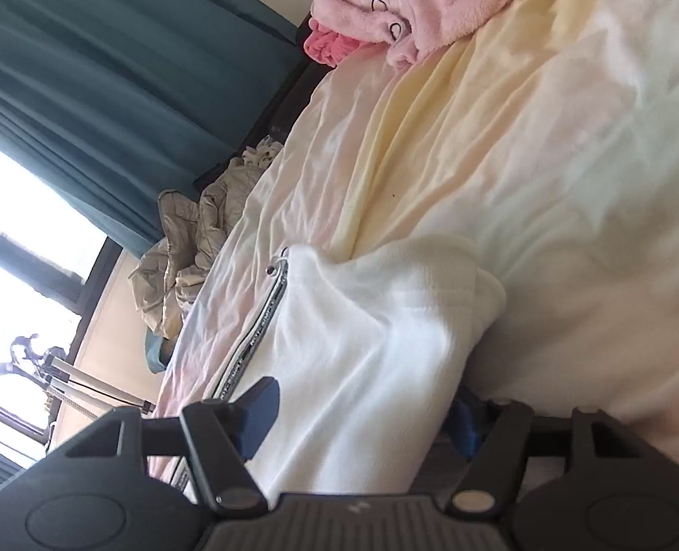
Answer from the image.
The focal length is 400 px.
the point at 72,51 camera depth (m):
1.19
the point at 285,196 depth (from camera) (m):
0.47
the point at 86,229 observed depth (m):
1.54
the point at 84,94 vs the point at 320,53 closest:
point at 320,53
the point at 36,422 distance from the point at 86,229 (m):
1.07
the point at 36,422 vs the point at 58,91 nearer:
point at 58,91
